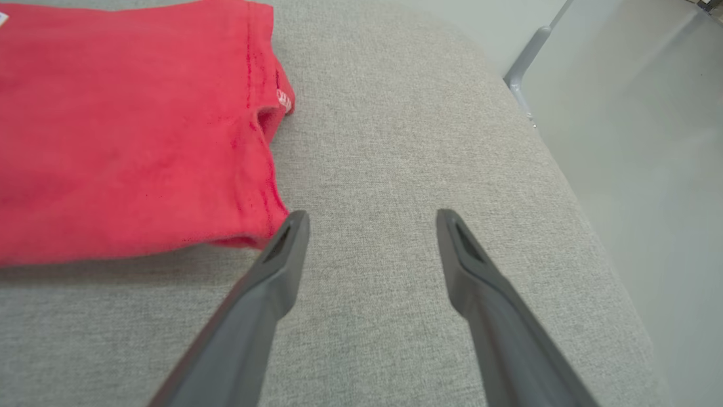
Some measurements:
Roughly how far is the spot at pixel (x=122, y=117) from the spot at pixel (x=124, y=116) in the actual scene? Answer: 0.1 centimeters
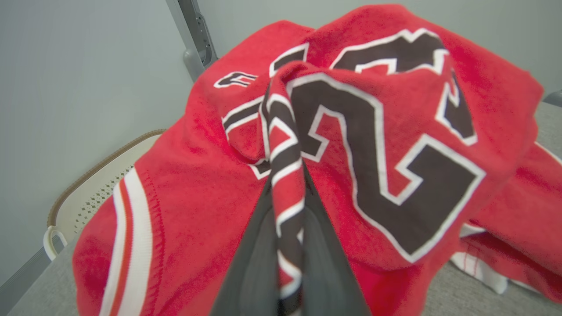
Roughly how far is the spot at pixel (x=95, y=28) from the spot at pixel (x=500, y=304) in the actual scene? Answer: 57.1 centimeters
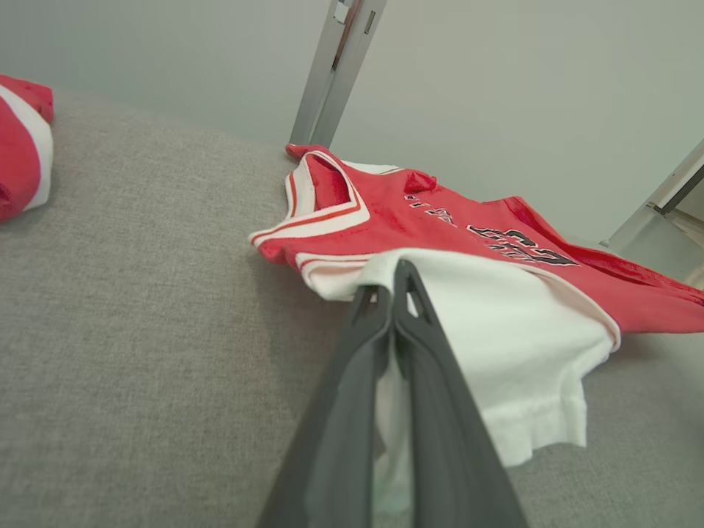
Roughly how far is the spot at pixel (x=246, y=266) from the spot at pixel (x=246, y=91) in the actual scene? Answer: 49.7 centimeters
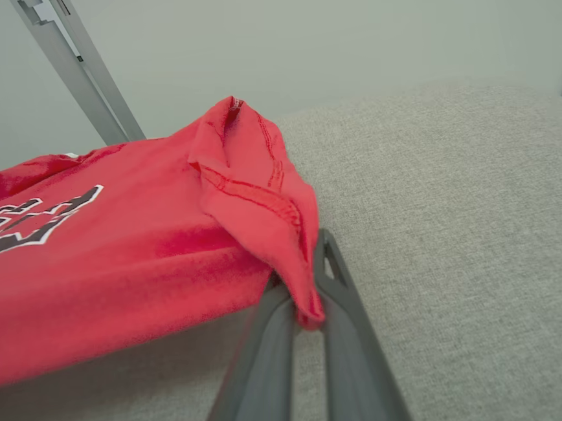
Roughly how far is the spot at pixel (x=401, y=136) from the spot at pixel (x=7, y=222) in the actual scene? Answer: 30.0 centimeters
